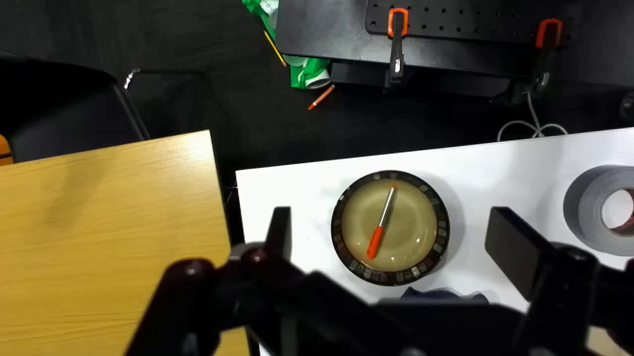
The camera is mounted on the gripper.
Looking through the camera, the duct tape roll at (592, 212) is about 58.2 cm away.
The real-world distance between the floor at (208, 34) and the spot at pixel (21, 313) is approximately 103.9 cm.
For the floor at (208, 34) versus the bowl at (413, 222), the deeper object is the floor.
The estimated depth of the spot at pixel (371, 262) from the camera is 65.9 cm.
Depth-wise, of the spot at pixel (261, 28) and the spot at pixel (21, 313), the nearer is the spot at pixel (21, 313).
The distance from the camera to the spot at pixel (256, 33) is 134.0 cm.
